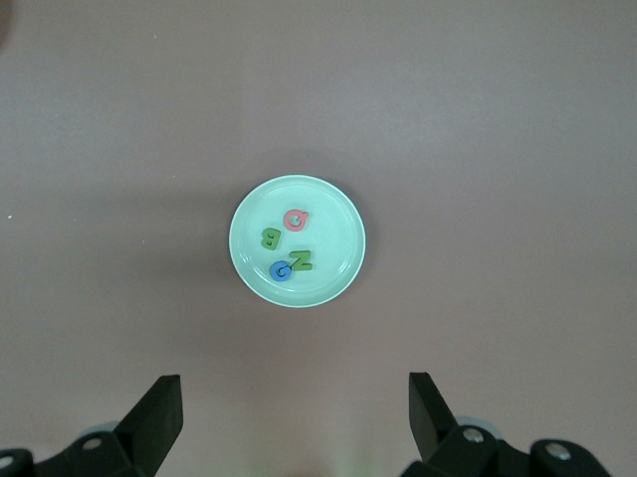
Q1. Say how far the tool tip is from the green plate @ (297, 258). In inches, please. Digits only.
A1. 16.7

